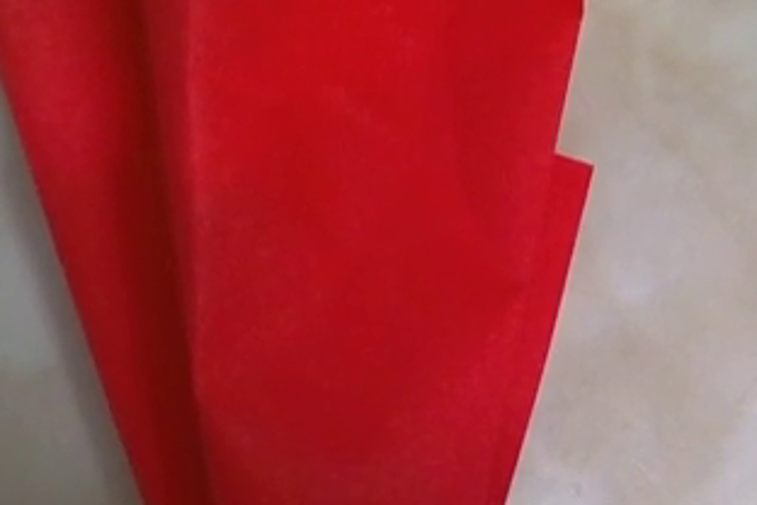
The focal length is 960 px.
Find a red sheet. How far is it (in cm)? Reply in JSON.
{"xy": [282, 10], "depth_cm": 8.0}
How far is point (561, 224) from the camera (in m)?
0.097
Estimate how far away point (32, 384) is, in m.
0.074
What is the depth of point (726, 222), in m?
0.108
